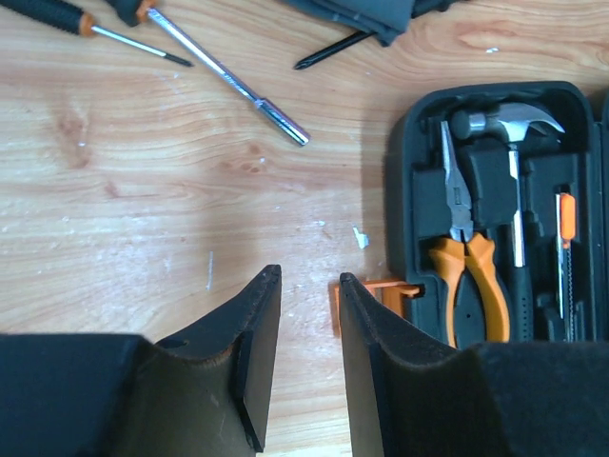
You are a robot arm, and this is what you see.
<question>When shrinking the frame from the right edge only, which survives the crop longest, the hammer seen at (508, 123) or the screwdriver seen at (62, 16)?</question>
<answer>the screwdriver</answer>
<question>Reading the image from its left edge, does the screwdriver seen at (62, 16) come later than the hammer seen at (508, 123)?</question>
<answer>no</answer>
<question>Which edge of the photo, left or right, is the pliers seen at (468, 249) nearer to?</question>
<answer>right</answer>
